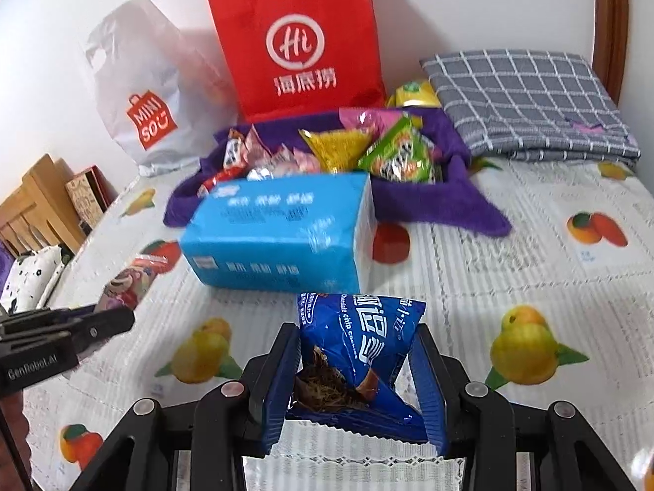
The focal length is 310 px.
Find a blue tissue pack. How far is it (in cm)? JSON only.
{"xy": [294, 232], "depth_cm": 20.8}
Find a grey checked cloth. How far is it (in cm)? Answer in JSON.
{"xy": [522, 105], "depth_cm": 36.7}
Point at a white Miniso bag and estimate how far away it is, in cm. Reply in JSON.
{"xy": [163, 103], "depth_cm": 37.2}
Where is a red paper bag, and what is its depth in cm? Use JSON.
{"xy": [297, 31], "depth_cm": 33.4}
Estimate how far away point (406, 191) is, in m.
0.27
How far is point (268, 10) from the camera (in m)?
0.31
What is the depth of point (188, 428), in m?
0.06
